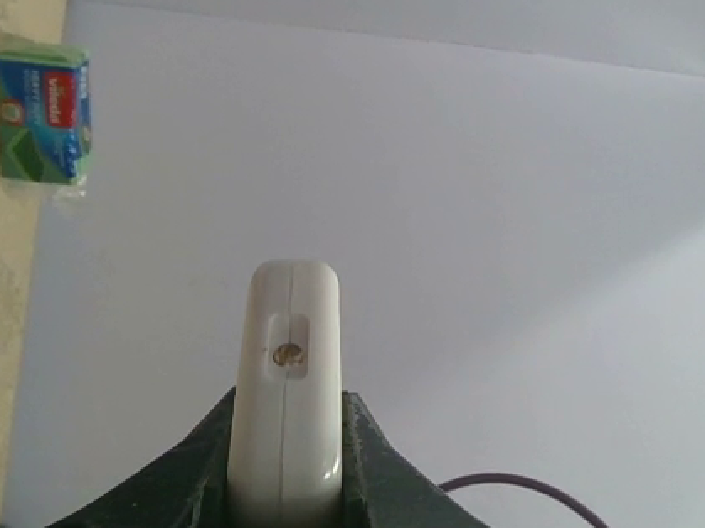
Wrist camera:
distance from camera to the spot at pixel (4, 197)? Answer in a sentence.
The depth of the spot at pixel (4, 197) is 644mm.

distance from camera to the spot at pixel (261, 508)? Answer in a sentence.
The depth of the spot at pixel (261, 508) is 93mm.

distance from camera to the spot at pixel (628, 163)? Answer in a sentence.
The depth of the spot at pixel (628, 163) is 952mm.

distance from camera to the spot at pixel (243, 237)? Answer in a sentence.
The depth of the spot at pixel (243, 237) is 834mm.

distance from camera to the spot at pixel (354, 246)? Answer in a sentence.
The depth of the spot at pixel (354, 246) is 857mm.

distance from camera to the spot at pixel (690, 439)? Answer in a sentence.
The depth of the spot at pixel (690, 439) is 885mm.

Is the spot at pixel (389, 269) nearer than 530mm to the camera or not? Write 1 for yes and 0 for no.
0

